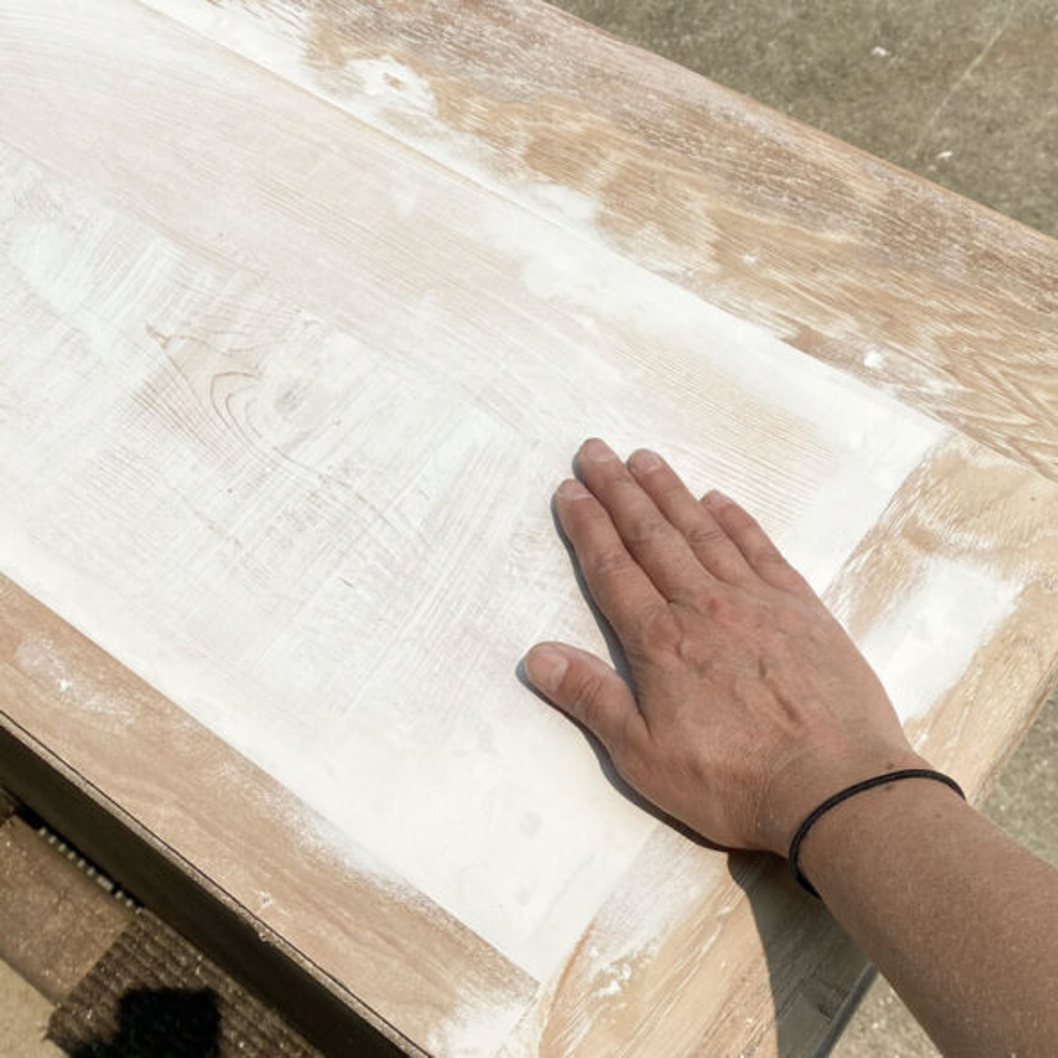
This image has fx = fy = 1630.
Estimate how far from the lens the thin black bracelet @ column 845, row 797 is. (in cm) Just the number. 62.3
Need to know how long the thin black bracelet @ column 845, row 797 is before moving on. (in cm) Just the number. 6.2
